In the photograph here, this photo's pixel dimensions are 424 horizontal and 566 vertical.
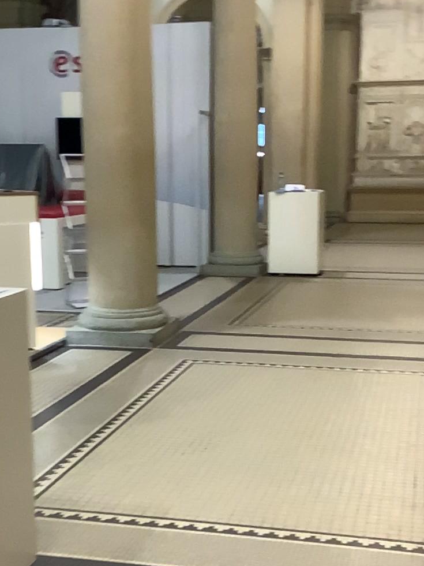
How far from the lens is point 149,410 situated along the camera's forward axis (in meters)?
4.98

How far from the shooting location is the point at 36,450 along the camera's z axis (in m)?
4.35

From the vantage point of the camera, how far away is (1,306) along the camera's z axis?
9.30ft

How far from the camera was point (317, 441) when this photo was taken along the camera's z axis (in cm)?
453

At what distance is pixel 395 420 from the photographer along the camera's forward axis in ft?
15.9

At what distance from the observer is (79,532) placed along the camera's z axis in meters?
3.49
